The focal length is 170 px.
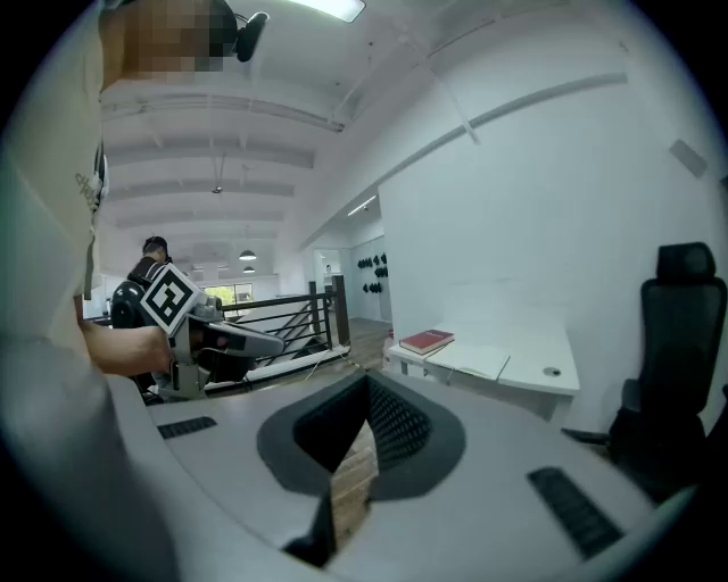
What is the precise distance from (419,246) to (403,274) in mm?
291

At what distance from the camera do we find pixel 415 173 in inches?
49.14

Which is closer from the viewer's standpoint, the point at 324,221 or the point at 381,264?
the point at 324,221

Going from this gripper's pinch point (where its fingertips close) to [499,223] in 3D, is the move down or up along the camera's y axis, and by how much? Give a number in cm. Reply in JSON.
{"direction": "up", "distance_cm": 43.9}

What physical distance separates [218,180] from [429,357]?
14.106ft

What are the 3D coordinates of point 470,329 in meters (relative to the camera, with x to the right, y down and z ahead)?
(0.654, 0.250, 0.936)

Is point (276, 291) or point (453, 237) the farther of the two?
point (276, 291)

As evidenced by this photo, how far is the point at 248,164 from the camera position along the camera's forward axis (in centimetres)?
234.5

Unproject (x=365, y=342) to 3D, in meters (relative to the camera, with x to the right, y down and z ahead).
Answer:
(0.045, 0.980, 3.002)

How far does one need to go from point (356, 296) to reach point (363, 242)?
161.3 centimetres

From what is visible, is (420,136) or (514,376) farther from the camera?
(420,136)

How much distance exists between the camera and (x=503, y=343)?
648 millimetres

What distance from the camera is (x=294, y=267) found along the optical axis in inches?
186.60

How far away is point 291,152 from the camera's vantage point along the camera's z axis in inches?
98.95

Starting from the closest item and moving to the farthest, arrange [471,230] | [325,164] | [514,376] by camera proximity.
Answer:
[514,376] → [471,230] → [325,164]

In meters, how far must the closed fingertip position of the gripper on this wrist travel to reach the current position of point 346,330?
2.606

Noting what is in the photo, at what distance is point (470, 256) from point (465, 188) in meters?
0.466

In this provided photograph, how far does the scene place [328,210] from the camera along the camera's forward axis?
94.64 inches

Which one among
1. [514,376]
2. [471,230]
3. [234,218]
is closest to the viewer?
[514,376]

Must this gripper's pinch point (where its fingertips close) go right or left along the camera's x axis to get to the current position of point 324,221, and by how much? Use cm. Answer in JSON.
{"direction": "left", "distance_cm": 58.9}

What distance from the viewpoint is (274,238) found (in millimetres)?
5336

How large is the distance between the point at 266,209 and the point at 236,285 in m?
2.851

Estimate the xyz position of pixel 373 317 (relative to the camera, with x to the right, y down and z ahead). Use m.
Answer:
(0.286, 0.809, 4.651)

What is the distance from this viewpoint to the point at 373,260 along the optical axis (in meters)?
4.426

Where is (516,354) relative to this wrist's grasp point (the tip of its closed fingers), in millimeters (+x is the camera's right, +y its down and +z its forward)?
(628, 213, 425)

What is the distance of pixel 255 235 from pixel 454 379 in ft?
20.191

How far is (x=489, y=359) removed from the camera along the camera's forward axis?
0.543m
